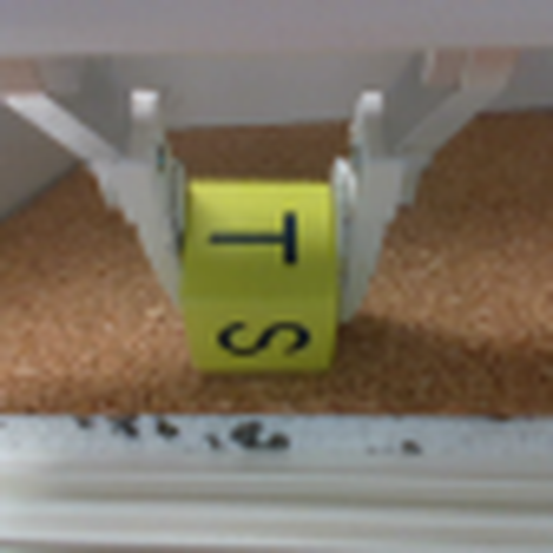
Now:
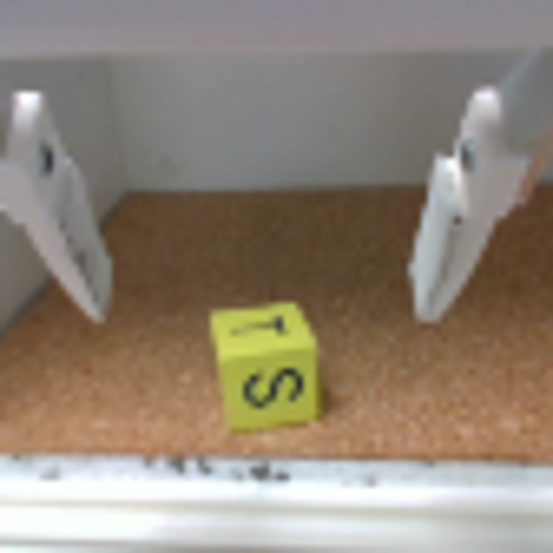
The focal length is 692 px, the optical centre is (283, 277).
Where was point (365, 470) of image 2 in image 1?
[402, 428]
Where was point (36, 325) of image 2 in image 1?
out of view
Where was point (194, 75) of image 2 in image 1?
out of view
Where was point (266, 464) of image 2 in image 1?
[254, 423]
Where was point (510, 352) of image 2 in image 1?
out of view
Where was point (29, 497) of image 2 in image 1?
out of view
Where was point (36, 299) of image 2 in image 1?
out of view
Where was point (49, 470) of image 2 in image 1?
out of view
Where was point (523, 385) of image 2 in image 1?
out of view
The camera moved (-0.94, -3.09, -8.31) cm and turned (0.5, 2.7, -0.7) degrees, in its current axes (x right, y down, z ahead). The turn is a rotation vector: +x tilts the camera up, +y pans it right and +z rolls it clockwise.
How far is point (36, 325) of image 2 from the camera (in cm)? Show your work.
In image 1: out of view, so can't triangulate
Estimated depth: about 34.8 cm
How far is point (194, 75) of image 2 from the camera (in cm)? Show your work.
In image 1: out of view, so can't triangulate
Estimated depth: about 51.1 cm
